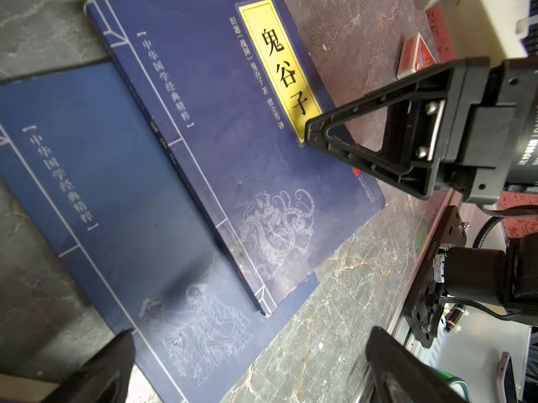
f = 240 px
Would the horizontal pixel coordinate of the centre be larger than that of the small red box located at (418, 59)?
no
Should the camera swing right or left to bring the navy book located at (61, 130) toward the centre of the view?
left
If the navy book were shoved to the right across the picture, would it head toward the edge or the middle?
the middle
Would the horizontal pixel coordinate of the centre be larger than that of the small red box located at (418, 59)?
no
